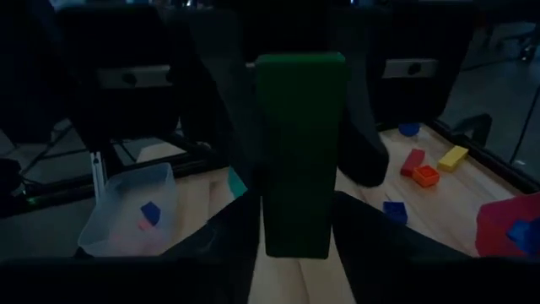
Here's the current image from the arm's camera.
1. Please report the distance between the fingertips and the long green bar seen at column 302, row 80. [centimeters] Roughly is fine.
5 centimeters.
